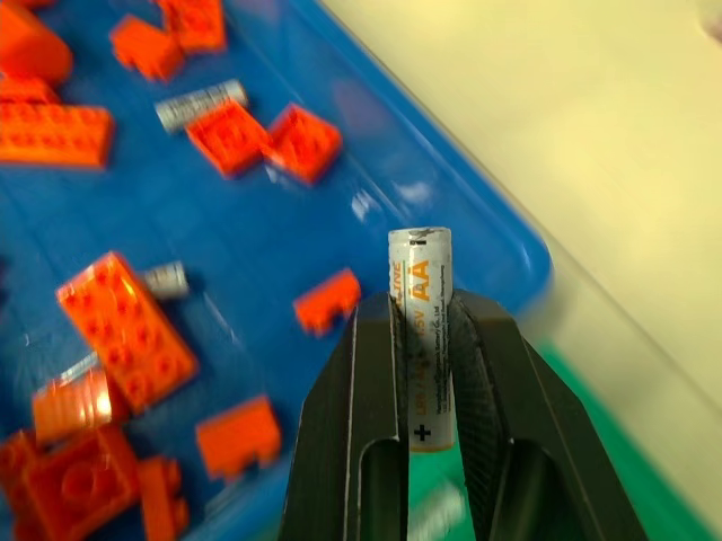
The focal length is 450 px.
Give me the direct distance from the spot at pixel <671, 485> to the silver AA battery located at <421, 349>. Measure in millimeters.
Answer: 185 mm
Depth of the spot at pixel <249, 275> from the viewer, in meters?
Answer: 0.214 m
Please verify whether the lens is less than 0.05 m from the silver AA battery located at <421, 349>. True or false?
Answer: false
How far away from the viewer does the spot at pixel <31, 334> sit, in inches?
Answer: 7.8 in
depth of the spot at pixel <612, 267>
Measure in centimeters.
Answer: 23.7 cm
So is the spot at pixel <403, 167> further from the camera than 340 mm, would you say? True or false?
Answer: false
